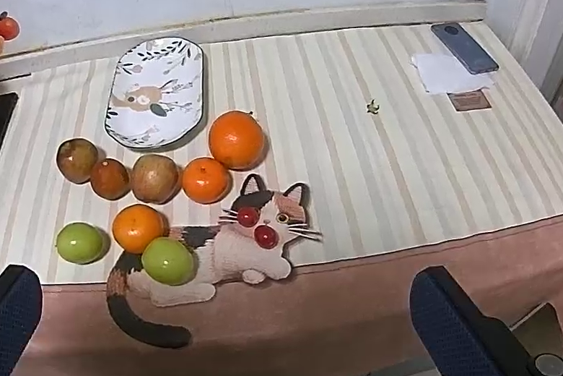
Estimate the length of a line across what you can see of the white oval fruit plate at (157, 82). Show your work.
True span: about 16.2 cm
Edges: (110, 93), (203, 93)
Span in the image = 203 - 110 = 93 px
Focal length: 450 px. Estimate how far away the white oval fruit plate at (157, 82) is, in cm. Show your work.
Distance = focal length * true span / span in the image = 450 * 16.2 / 93 = 78.4 cm
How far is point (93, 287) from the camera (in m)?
0.530
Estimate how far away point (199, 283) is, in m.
0.523
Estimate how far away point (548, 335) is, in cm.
83.2
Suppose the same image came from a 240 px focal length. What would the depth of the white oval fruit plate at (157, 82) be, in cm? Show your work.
Distance = focal length * true span / span in the image = 240 * 16.2 / 93 = 41.8 cm
